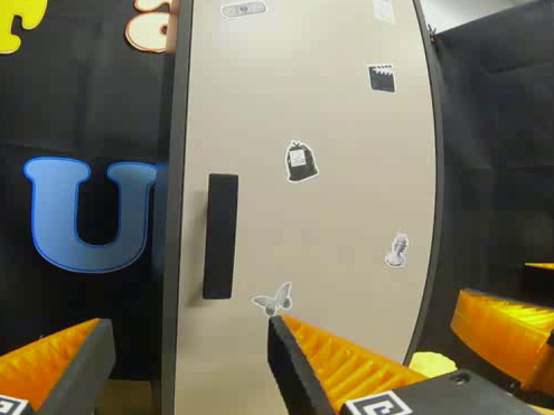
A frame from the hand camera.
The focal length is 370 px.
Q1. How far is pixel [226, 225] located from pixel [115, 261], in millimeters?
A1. 523 millimeters

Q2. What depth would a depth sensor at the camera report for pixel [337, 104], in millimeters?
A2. 429 millimeters

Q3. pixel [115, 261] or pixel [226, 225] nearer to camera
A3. pixel [226, 225]

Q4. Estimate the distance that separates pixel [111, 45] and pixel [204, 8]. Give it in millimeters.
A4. 538 millimeters

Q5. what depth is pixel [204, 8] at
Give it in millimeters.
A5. 359 millimeters

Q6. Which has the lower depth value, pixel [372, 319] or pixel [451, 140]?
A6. pixel [372, 319]

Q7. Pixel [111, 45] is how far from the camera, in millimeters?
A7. 739 millimeters

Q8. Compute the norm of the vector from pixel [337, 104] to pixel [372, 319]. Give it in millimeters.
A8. 332 millimeters

